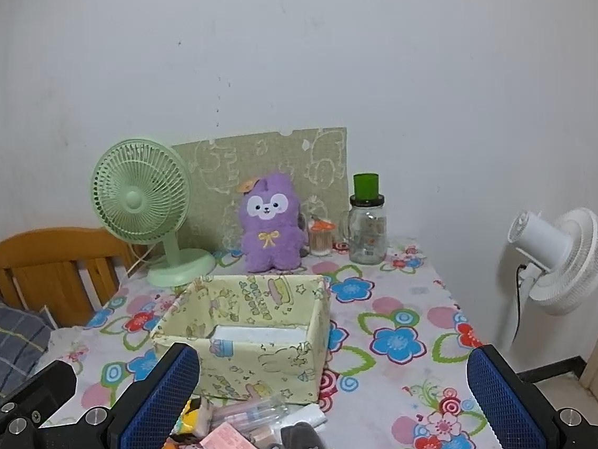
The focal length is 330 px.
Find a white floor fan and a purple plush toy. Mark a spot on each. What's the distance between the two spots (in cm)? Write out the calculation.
White floor fan: at (567, 253), depth ≈ 63.1 cm
Purple plush toy: at (271, 241), depth ≈ 66.2 cm
Offset in the image plane ≈ 68.9 cm
Depth offset = 66.2 − 63.1 = 3.1 cm
Straight-line distance = √(offset in the image plane² + depth offset²) = √(68.9² + 3.1²) = 69.0 cm
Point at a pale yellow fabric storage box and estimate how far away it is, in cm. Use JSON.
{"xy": [236, 370], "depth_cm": 33.0}
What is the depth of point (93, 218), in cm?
74.5
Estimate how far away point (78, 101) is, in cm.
61.1
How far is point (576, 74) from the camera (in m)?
0.64
